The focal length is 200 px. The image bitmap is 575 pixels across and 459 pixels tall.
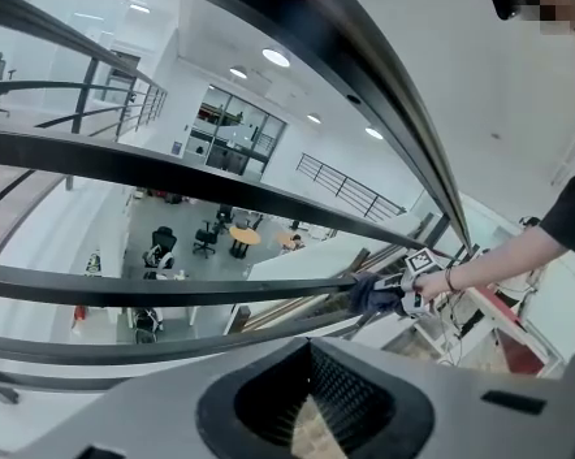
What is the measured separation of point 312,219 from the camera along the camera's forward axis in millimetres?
320

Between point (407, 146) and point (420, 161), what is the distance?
7.9 cm

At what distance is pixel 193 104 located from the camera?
6.096 meters

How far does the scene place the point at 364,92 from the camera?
0.712 ft

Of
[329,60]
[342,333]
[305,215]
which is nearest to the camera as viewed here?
[329,60]

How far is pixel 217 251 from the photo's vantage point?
19.554 feet

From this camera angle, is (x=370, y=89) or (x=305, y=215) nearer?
(x=370, y=89)

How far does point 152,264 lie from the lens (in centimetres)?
369.4

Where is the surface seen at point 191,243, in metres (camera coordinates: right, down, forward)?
(-2.894, 0.414, 5.711)

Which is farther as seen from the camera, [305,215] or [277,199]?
[305,215]

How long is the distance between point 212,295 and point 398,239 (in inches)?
20.65

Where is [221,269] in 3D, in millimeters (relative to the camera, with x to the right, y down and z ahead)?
(-1847, 1115, 5356)

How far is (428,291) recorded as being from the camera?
1.320 feet

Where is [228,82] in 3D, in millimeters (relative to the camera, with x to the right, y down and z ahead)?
(-2195, -5242, 6097)

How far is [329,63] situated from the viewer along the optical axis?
18.2 cm

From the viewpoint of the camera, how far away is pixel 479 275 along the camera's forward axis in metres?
0.317

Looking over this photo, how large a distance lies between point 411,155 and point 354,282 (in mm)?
411

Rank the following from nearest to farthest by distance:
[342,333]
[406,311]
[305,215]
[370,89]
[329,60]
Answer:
[329,60] → [370,89] → [305,215] → [406,311] → [342,333]

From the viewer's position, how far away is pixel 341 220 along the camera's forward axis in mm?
355

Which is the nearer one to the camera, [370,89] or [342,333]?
[370,89]

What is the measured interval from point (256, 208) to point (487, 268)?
0.494 meters

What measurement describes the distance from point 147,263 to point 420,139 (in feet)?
15.488

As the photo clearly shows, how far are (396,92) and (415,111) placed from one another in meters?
0.063
